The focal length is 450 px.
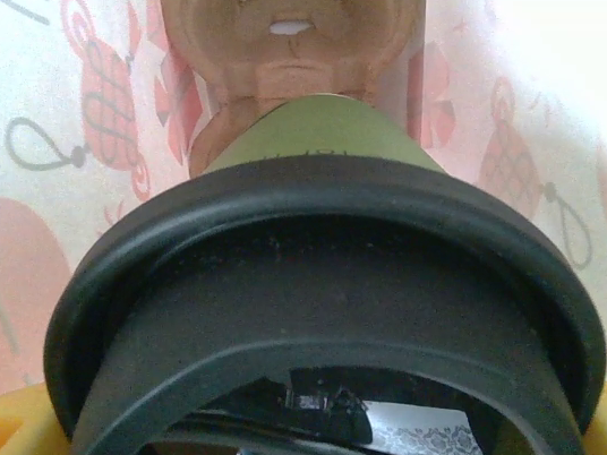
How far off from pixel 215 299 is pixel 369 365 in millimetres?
20

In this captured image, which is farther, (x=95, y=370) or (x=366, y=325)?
(x=95, y=370)

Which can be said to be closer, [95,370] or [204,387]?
[204,387]

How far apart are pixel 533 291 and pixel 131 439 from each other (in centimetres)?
5.6

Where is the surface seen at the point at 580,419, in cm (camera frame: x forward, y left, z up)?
(7.0, -4.5, -3.1)

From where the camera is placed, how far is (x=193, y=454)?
7.2cm

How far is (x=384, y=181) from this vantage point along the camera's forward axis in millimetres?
53

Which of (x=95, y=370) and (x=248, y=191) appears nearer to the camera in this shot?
(x=248, y=191)

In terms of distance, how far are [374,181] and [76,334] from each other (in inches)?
1.83

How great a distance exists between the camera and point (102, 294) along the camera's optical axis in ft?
0.203

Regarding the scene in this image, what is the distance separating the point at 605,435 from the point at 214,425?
59 mm

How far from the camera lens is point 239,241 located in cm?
5.9

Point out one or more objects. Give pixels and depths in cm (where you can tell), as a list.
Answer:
- brown moulded insert (290, 15)
- black lid (323, 275): 5.3 cm

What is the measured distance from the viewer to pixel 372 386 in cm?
6.4

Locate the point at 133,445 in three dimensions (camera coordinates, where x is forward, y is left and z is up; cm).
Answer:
(5.5, 2.1, -2.6)

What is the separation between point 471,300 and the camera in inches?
2.16

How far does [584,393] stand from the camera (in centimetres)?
7.1

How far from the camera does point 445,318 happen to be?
2.00 inches
